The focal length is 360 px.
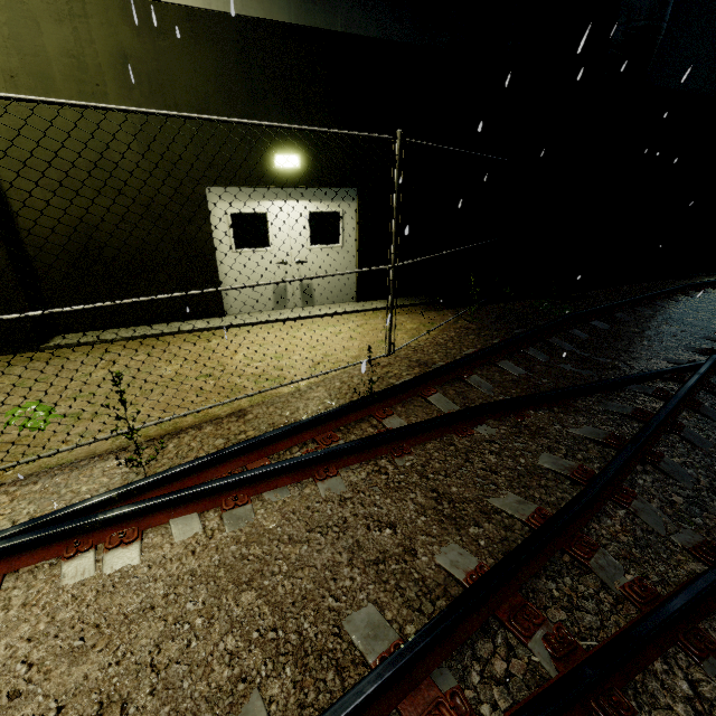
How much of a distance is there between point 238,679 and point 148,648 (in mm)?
571

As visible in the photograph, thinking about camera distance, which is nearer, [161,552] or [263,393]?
[161,552]

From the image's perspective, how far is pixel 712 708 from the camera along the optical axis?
1785 mm

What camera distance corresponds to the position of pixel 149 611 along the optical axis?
219cm

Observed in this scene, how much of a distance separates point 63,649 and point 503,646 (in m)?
2.47

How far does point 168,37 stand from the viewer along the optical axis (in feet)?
18.3

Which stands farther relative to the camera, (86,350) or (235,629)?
(86,350)

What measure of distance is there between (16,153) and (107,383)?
3.83 metres

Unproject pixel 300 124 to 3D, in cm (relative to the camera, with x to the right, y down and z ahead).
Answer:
(-108, -437, 671)

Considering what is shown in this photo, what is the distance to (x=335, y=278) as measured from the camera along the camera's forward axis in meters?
8.23

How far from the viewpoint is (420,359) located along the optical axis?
5.45 m

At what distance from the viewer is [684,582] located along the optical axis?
234cm

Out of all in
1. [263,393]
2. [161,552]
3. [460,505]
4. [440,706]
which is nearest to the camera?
[440,706]

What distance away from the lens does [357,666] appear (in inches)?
76.2

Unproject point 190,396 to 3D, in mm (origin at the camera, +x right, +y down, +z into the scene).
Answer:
(-2247, 518, 4809)

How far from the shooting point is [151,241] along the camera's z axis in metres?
6.54

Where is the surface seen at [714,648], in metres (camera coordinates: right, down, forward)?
(1.97, 1.60, 1.98)

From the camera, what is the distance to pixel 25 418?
4316 millimetres

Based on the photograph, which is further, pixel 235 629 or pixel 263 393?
pixel 263 393

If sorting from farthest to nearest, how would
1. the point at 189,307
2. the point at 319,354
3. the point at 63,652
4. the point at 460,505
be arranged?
1. the point at 189,307
2. the point at 319,354
3. the point at 460,505
4. the point at 63,652

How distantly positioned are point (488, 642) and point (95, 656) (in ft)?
7.16

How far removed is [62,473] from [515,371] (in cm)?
530

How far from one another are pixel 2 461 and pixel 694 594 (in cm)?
542
